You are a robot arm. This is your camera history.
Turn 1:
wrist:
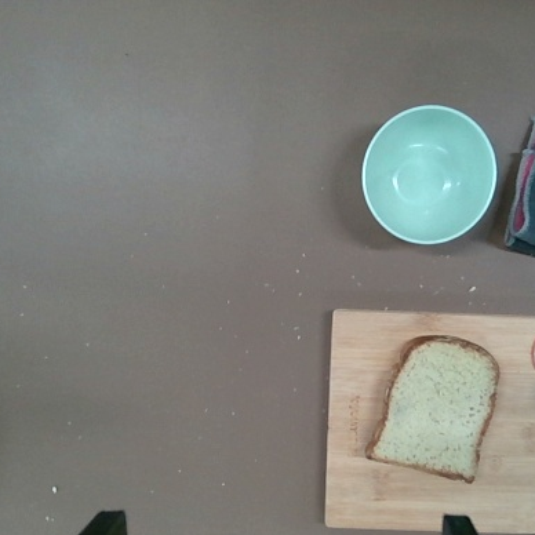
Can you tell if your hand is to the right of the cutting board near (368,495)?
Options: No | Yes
No
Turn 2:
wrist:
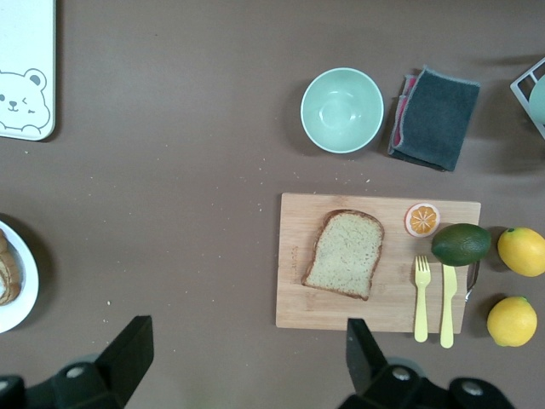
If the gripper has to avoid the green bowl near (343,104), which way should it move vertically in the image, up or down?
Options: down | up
down
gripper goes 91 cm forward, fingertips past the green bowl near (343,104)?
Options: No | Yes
Yes
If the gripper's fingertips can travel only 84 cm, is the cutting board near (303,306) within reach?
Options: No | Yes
Yes
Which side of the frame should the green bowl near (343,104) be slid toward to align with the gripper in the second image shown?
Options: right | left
left
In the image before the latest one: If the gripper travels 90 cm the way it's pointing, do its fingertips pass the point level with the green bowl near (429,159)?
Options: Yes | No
Yes
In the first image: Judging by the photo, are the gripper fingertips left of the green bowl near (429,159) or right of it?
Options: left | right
left
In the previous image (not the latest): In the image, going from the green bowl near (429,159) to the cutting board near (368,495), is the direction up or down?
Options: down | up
down
